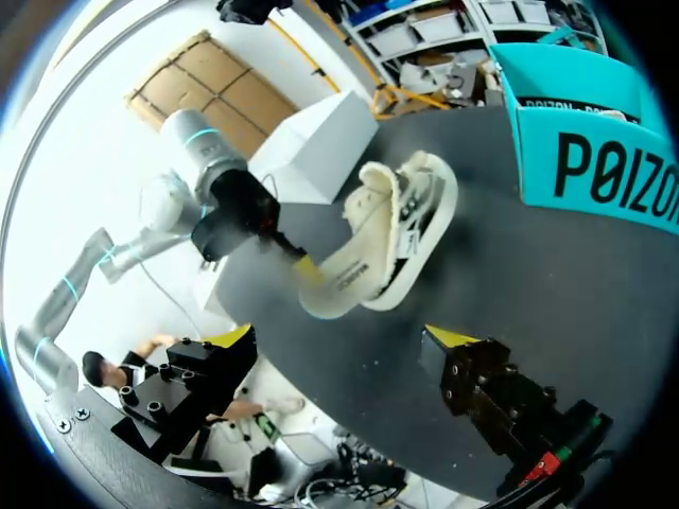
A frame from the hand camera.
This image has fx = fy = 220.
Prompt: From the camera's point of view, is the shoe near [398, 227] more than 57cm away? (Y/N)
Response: N

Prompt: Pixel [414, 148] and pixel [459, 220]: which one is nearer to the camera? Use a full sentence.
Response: Of pixel [414, 148] and pixel [459, 220], the one in front from the camera's view is pixel [459, 220].

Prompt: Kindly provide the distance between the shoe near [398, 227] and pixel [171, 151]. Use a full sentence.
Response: As the crow flies, the shoe near [398, 227] to pixel [171, 151] is 35.5cm.

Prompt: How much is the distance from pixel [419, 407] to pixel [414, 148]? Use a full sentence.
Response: Measured in 3D, the distance from pixel [419, 407] to pixel [414, 148] is 46.9cm.

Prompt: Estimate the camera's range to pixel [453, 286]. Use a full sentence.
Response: The camera's distance to pixel [453, 286] comes out to 25.8cm.

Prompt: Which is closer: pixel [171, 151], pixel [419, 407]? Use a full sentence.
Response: Measured from the camera, the closer of pixel [171, 151] and pixel [419, 407] is pixel [419, 407].

